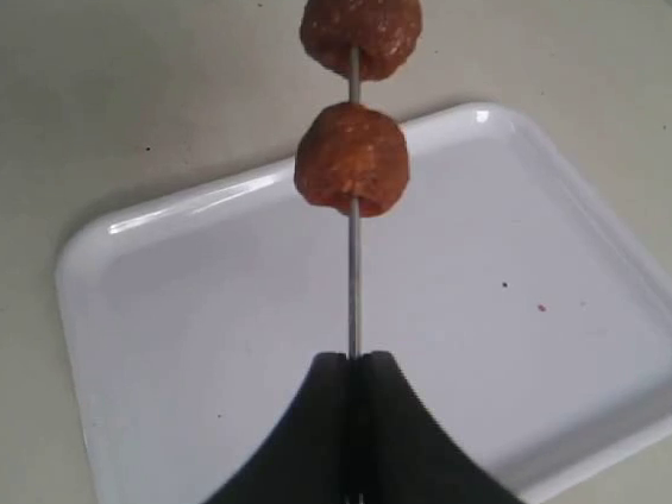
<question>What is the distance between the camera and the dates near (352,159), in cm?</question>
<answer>approx. 11.1 centimeters</answer>
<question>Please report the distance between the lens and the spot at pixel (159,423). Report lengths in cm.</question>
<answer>approx. 24.6 centimeters</answer>
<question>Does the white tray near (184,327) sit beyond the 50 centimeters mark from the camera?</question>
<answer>nope</answer>
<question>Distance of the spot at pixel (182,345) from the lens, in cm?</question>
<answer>approx. 26.3 centimeters</answer>
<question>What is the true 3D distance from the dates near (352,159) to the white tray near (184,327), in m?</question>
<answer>approx. 0.180 meters</answer>
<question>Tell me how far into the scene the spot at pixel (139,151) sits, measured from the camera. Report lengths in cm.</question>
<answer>approx. 32.4 centimeters</answer>
